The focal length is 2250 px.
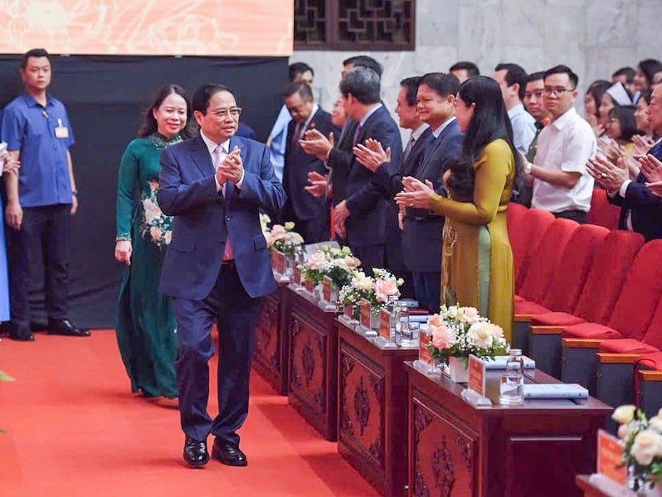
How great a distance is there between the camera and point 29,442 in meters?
9.54

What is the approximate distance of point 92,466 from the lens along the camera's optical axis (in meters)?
8.87

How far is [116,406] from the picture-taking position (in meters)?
10.8

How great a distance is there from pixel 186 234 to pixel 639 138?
109 inches

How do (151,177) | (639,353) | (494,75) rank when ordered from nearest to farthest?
(639,353), (151,177), (494,75)

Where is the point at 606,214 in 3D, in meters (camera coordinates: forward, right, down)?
(12.34, 1.51, -0.18)

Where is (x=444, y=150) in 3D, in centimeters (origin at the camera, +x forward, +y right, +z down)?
(959, 48, -42)

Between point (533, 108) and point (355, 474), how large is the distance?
607 cm

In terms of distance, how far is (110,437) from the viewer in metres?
9.74

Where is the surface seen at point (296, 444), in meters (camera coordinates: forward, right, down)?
(9.57, -0.15, 0.83)

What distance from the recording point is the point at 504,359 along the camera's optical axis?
657 centimetres

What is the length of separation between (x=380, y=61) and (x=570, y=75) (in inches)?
214

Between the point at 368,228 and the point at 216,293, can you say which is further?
the point at 368,228

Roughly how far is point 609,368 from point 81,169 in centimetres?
769

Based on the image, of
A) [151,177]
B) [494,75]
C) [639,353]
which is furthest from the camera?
[494,75]

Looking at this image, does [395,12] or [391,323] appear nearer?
[391,323]

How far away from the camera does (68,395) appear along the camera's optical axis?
36.8 feet

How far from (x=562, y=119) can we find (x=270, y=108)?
141 inches

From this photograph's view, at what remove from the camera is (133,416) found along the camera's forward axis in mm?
10413

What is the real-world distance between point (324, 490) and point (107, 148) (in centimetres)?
687

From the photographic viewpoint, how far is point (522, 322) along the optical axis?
363 inches

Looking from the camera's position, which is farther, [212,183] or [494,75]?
[494,75]

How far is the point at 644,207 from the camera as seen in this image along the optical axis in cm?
956
